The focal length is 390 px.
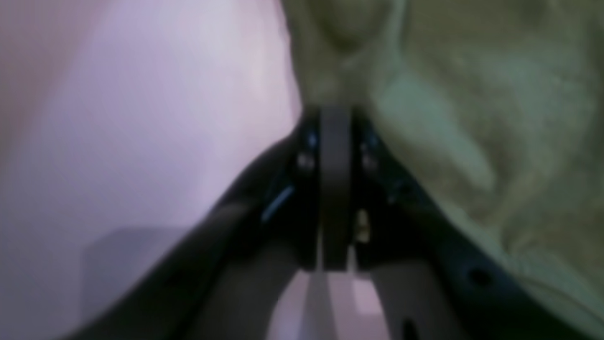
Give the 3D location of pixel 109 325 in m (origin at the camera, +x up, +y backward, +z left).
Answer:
(-0.021, -0.056, 0.026)

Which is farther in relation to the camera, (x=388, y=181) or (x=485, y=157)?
(x=485, y=157)

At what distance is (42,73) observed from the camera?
15.6cm

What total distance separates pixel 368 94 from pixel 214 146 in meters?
0.062

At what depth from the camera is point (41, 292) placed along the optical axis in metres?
0.160

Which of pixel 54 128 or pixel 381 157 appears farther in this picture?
pixel 54 128

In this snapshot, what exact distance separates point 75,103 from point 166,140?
38mm

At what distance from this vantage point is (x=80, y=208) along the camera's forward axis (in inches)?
6.21

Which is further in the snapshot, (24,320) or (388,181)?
(24,320)

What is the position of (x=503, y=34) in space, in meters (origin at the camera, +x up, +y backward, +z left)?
(0.051, -0.139, -0.076)

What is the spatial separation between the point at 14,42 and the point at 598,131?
0.227m

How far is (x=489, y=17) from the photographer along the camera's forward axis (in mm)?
140

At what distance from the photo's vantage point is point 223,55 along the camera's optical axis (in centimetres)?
14.9

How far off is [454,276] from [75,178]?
148mm

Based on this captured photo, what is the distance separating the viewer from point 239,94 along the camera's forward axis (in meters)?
0.149

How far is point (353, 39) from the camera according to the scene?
5.28 inches

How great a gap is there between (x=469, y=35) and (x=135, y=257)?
0.497 feet

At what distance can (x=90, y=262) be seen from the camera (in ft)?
0.516

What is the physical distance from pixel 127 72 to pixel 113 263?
7.3 centimetres

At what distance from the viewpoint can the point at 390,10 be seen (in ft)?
0.432

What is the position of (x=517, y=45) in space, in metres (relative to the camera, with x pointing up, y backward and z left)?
(0.047, -0.139, -0.081)
